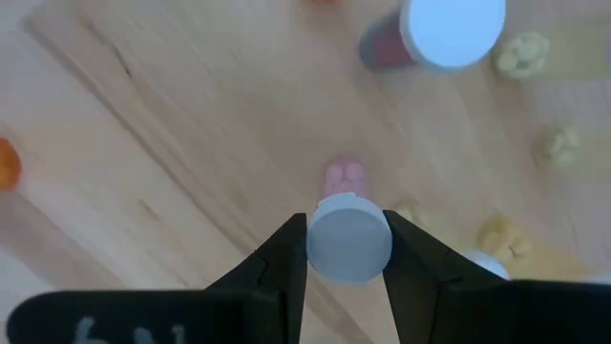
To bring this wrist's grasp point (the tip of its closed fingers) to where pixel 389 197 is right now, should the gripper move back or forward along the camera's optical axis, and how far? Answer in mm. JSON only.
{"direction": "forward", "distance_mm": 50}

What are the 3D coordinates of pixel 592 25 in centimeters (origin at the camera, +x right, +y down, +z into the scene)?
(13.0, -6.9, 14.2)

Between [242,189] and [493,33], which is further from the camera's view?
[242,189]

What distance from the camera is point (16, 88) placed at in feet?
0.560

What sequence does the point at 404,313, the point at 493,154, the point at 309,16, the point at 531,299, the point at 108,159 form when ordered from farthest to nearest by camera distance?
the point at 108,159 → the point at 493,154 → the point at 309,16 → the point at 404,313 → the point at 531,299

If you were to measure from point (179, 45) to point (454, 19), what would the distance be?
108 millimetres

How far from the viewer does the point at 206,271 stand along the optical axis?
8.35 inches

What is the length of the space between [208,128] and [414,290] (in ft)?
0.501

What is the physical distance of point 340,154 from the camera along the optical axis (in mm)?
151

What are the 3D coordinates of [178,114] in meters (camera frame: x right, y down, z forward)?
(-0.078, -0.036, 0.182)

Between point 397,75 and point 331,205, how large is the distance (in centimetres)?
8.3

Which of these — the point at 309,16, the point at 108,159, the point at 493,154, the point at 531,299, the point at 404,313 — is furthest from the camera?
the point at 108,159

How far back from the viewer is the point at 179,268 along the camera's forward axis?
8.26 inches

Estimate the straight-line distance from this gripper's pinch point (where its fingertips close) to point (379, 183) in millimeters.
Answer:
55

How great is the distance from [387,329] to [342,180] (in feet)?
0.367

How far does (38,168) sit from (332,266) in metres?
0.195

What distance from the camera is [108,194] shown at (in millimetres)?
191

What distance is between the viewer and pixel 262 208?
7.99 inches

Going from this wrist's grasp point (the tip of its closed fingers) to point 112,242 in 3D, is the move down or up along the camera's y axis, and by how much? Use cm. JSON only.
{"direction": "down", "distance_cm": 2.6}

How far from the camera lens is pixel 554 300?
0.118 ft

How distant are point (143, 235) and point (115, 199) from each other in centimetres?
2.9

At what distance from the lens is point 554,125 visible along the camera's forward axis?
155 mm

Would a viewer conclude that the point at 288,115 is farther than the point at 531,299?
Yes

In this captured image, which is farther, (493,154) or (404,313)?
(493,154)

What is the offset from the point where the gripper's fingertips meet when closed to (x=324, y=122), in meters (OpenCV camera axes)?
(-0.004, -0.043, 0.037)

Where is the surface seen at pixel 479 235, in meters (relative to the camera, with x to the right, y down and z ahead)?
(0.093, 0.033, 0.168)

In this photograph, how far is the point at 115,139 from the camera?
0.183 metres
